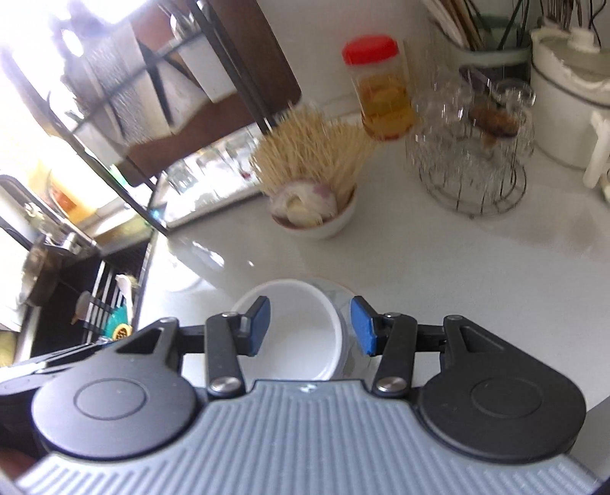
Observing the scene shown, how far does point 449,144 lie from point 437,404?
0.304 metres

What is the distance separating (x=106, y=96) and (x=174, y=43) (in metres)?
0.130

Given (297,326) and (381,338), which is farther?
(297,326)

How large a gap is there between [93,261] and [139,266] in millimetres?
190

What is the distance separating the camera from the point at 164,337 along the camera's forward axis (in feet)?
0.247

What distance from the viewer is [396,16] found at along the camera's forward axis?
1.175 ft

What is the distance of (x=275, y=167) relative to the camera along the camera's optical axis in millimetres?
355

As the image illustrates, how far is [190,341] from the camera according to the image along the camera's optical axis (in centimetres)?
8.9

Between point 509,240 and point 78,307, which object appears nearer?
point 509,240

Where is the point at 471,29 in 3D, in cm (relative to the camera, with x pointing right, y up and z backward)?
(25.8, 32.9, -30.2)

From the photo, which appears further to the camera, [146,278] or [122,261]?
[122,261]

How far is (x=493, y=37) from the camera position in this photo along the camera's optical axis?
30.8 cm

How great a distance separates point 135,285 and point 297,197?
50.8 cm

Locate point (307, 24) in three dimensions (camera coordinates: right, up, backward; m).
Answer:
(-0.003, 0.353, -0.376)

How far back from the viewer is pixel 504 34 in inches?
11.00

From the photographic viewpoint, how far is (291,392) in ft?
0.176

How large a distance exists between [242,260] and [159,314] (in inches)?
7.15

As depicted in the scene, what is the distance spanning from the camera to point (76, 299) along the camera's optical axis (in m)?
0.782

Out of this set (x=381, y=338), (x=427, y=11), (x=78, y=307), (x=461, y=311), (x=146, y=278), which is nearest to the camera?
(x=381, y=338)

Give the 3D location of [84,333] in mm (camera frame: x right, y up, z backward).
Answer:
(-547, -239, -494)

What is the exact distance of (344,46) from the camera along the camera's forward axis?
0.410 m

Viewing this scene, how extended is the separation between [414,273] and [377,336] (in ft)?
0.814

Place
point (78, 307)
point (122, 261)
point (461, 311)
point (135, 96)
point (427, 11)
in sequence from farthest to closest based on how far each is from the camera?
point (78, 307) → point (122, 261) → point (427, 11) → point (135, 96) → point (461, 311)
